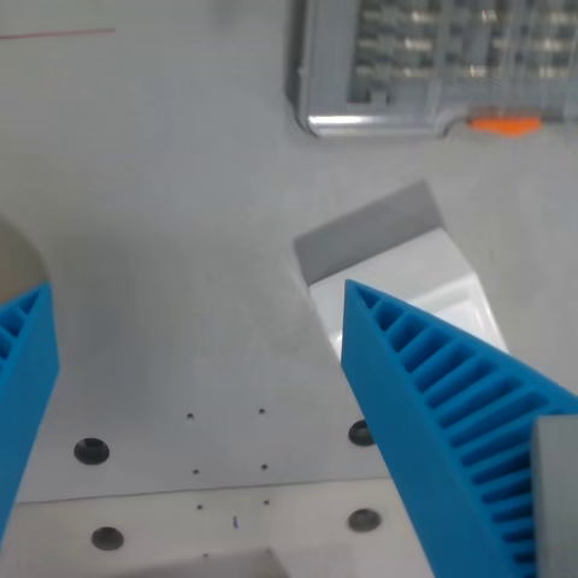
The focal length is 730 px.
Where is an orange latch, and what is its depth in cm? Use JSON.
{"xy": [503, 124], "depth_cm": 28.2}
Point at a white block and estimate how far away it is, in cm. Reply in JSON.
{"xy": [420, 272], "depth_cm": 29.8}
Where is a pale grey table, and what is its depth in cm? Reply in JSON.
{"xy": [170, 182], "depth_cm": 30.9}
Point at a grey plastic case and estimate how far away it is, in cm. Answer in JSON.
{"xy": [434, 66], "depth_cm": 27.2}
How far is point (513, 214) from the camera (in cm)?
31.9
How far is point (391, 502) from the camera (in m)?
0.40
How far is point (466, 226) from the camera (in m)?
0.32
